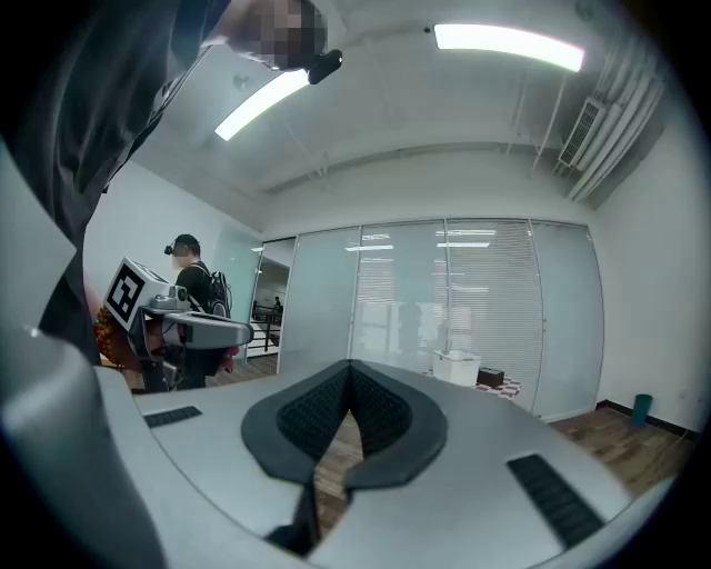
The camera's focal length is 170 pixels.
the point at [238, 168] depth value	2.6 m
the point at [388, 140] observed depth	1.9 m
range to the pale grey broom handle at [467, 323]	No pale grey broom handle visible
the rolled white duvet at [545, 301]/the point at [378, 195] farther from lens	Not in frame
